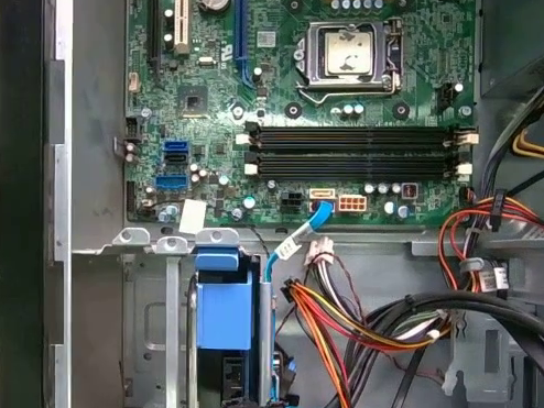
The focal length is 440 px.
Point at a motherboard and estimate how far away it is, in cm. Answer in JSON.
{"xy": [280, 100], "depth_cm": 31.6}
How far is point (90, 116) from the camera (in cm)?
26.3
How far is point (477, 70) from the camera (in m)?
0.315
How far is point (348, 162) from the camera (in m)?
0.308
